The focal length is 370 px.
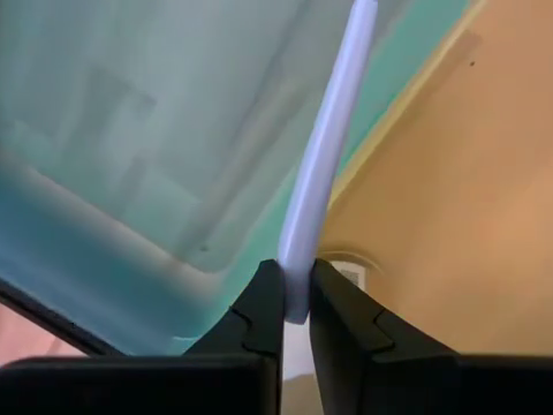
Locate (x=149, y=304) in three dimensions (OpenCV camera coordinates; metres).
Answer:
(-0.073, 0.056, 0.211)

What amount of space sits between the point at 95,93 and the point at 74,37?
0.091 feet

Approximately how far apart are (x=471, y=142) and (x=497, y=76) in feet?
0.093

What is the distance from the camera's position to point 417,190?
0.184 meters

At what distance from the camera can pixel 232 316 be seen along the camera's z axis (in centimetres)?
7.1

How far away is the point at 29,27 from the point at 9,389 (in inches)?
8.19

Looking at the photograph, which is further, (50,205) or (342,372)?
(50,205)

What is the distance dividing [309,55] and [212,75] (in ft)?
0.152

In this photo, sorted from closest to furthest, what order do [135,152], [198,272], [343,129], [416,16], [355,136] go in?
[343,129], [416,16], [355,136], [135,152], [198,272]

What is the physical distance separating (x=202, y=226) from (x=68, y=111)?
0.312ft

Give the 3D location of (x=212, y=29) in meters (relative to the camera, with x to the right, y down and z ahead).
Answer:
(-0.029, -0.081, 0.168)

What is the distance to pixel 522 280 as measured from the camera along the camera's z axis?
194 mm

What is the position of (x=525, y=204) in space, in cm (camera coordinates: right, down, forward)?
(11.7, -0.1, 17.8)

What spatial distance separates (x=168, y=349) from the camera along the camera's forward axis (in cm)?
19.6

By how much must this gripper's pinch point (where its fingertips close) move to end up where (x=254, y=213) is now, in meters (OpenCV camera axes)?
(-0.018, -0.017, 0.094)

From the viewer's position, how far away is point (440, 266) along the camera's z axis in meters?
0.198

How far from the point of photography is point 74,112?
196mm

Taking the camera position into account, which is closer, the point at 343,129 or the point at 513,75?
the point at 343,129

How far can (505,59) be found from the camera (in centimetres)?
15.6

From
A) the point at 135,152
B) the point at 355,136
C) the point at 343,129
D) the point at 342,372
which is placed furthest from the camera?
the point at 135,152

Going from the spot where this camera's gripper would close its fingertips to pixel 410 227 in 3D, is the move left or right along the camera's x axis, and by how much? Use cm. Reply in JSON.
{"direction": "right", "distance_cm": 6.2}

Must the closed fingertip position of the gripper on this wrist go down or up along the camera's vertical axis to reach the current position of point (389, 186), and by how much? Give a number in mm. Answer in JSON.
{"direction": "up", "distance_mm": 31}

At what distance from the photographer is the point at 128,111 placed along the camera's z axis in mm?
191

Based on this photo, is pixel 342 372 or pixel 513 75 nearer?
pixel 342 372

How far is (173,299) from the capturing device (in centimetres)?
22.2

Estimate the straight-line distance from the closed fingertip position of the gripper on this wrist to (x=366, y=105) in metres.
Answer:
0.097
